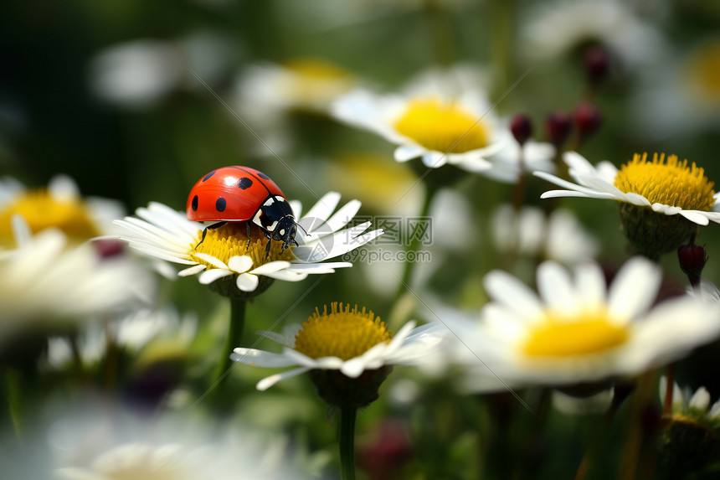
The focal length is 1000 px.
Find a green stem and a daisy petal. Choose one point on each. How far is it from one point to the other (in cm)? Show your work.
Green stem: at (414, 247), depth ≈ 8.5 cm
Daisy petal: at (260, 358), depth ≈ 6.6 cm
Offset in the image plane ≈ 1.3 cm
Depth offset = 8.5 - 6.6 = 1.9 cm
Total distance = sqrt(offset in the image plane^2 + depth offset^2) = sqrt(1.3^2 + 1.9^2) = 2.3 cm
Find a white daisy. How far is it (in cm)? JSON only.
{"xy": [236, 247], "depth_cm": 7.3}
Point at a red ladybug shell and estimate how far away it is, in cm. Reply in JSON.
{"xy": [229, 194], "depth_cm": 7.7}
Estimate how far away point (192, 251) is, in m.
0.07
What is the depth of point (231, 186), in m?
0.08
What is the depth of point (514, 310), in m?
0.07
